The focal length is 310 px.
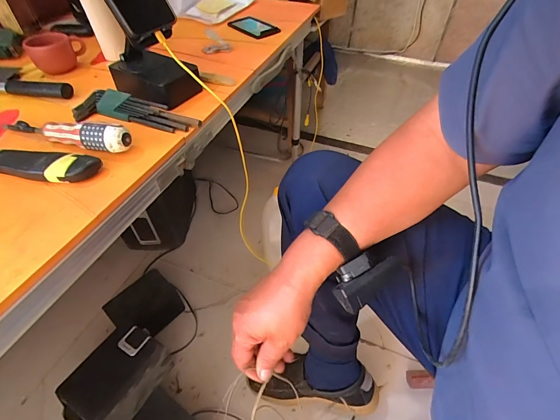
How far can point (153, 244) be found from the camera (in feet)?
2.936

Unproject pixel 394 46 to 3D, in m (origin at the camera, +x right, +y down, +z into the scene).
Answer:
(0.648, -0.930, 1.761)

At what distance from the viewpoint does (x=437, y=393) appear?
295 mm

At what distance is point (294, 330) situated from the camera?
0.318 metres

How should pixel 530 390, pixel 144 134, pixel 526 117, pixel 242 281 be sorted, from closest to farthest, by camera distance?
1. pixel 530 390
2. pixel 526 117
3. pixel 144 134
4. pixel 242 281

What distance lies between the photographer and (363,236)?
0.319 metres

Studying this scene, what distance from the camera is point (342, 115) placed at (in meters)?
1.457

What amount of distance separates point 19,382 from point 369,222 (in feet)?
2.678

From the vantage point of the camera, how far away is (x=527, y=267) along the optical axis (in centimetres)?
18.3

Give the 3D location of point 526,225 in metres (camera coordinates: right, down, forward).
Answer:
(0.147, 0.009, 0.184)

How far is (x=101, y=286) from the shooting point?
2.856 feet

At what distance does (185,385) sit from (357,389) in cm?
36.6

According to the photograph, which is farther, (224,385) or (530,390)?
(224,385)

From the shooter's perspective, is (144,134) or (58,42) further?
(58,42)

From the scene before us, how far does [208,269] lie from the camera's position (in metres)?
0.879

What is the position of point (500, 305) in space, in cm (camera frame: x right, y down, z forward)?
(14.5, 6.3, 20.4)

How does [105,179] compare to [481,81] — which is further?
[105,179]

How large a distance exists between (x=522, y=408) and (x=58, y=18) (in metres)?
0.970

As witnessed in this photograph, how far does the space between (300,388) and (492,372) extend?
1.536 feet

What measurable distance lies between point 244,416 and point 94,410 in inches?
11.56

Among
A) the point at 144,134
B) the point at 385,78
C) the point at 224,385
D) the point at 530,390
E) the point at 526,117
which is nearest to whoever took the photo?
the point at 530,390

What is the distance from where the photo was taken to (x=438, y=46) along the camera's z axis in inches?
62.67

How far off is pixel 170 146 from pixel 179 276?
1.806 ft
